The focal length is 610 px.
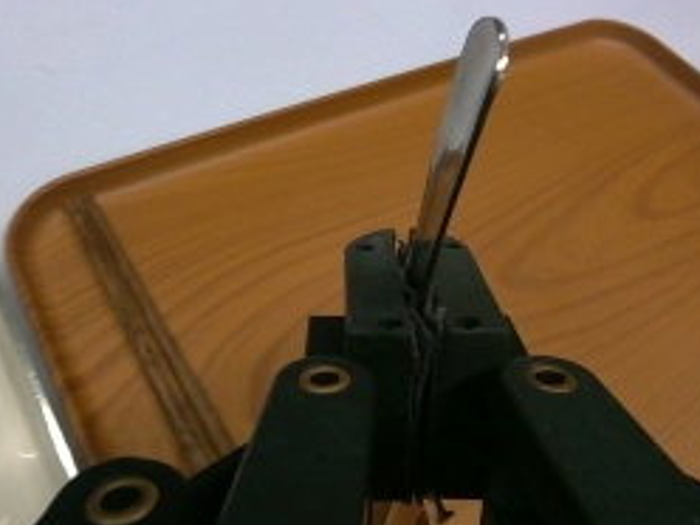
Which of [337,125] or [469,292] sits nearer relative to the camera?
[469,292]

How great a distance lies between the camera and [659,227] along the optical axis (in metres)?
0.297

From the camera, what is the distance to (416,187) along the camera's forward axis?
0.941 ft

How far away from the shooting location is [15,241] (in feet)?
0.746

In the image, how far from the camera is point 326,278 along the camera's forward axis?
0.820ft

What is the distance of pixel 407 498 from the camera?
8.6cm

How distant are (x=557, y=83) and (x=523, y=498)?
0.326 meters

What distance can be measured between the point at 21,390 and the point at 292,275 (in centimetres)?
10.5

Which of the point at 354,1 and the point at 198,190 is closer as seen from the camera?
the point at 198,190

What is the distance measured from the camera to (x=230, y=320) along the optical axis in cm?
23.1

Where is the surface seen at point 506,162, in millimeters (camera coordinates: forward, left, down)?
(306, -78, -50)

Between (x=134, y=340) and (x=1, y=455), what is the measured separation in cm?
5.4

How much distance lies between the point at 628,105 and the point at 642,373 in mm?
175

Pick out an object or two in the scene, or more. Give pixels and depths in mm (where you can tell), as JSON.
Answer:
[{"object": "shiny metal utensil", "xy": [458, 122]}, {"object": "wooden tray", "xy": [661, 246], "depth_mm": 290}]

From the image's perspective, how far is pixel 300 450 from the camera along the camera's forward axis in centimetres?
6.2

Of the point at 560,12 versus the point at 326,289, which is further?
the point at 560,12

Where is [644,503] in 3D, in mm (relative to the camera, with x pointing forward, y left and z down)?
(55, -26, 22)

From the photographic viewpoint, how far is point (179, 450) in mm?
200
